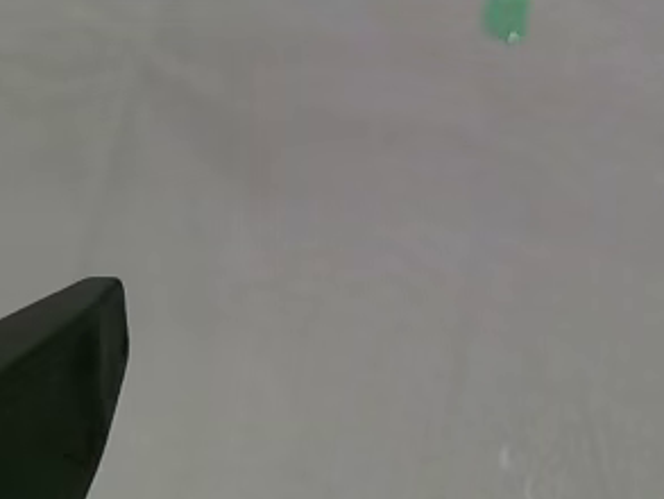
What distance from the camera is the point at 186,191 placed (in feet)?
1.322

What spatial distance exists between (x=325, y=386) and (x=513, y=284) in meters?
0.084

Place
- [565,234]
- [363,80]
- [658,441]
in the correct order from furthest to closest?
[363,80] → [565,234] → [658,441]

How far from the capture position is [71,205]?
417 mm

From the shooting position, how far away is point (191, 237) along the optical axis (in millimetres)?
393

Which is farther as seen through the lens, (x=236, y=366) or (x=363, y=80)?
(x=363, y=80)

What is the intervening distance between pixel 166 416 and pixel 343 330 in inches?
3.09

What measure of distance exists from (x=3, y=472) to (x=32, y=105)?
0.397m

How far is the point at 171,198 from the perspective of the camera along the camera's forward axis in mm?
404

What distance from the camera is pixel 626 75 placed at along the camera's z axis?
1.211ft

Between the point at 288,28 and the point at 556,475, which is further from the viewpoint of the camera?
the point at 288,28

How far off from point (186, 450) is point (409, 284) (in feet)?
0.355

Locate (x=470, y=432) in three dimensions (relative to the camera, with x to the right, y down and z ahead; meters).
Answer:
(0.051, 0.067, 0.331)

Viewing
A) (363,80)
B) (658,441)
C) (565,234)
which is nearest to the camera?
(658,441)

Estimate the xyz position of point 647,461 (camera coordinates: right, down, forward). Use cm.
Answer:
(11.0, 7.4, 31.2)

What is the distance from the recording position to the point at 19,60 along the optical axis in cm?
46.3

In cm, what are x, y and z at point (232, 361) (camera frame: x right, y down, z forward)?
(-4.0, 4.5, 36.6)

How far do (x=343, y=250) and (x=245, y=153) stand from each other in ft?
0.228

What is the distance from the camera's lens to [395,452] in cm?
33.6

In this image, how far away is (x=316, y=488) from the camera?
0.338 m

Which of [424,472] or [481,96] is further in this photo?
[481,96]

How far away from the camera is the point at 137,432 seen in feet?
1.196

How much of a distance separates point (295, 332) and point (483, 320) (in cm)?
7.6
